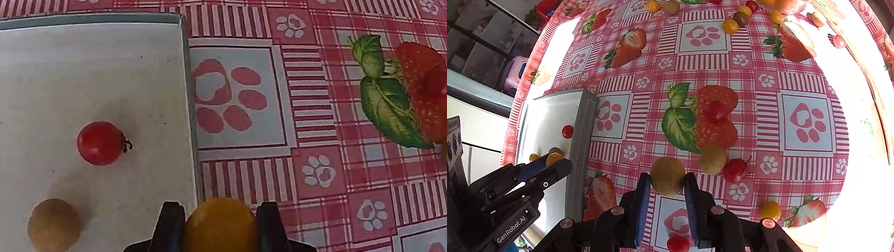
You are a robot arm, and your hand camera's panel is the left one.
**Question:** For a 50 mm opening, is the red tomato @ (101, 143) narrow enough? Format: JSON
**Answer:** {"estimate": true}

